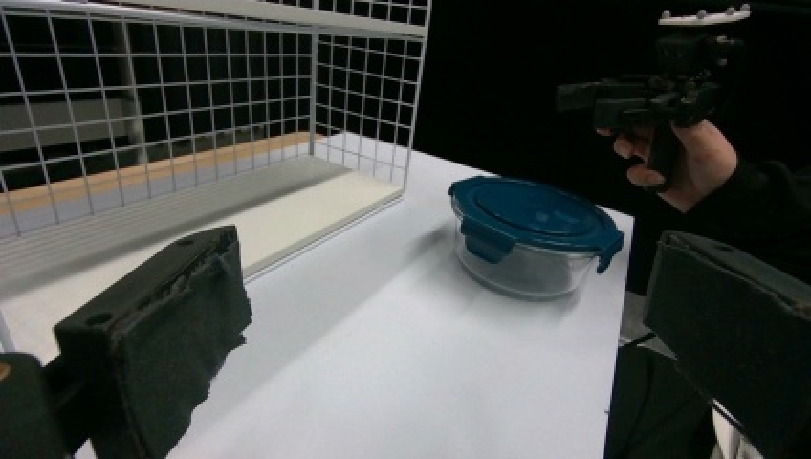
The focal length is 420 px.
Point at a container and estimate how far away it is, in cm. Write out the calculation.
Pixel: (536, 234)
Opposite edges: (457, 228), (612, 254)
Apparent size = √((612 − 457)² + (254 − 228)²) = 157 px
True size ≈ 13.2 cm
Distance from the camera = focal length × true size / apparent size = 420 × 13.2 / 157 = 35.3 cm
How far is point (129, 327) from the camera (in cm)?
5.5
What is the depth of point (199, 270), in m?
0.073
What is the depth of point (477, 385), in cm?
26.8
